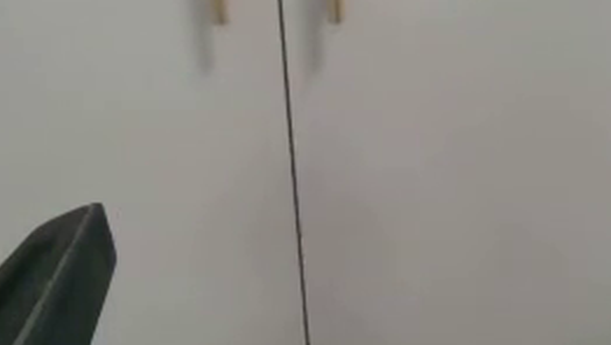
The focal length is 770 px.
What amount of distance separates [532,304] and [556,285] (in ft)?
0.10

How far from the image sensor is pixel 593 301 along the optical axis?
69.5 cm

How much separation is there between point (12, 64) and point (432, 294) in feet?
1.31

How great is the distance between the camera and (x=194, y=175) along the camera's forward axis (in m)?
0.64

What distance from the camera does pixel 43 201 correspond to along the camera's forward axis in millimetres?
658

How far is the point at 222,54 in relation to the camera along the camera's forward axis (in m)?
0.59

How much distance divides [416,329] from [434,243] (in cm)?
10.1

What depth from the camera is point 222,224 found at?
66.5 cm

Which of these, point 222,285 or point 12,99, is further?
point 222,285

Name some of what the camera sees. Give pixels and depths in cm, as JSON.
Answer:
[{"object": "doors", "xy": [532, 110], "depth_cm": 60.1}]

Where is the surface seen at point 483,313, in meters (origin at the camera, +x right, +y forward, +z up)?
(0.170, 0.705, -0.133)

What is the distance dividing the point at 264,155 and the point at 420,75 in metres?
0.14

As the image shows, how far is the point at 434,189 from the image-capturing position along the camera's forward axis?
64.0 centimetres

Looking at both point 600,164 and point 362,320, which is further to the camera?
point 362,320

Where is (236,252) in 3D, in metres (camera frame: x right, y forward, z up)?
(-0.059, 0.679, -0.072)

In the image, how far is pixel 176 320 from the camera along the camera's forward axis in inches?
28.39

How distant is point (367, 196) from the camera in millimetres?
645
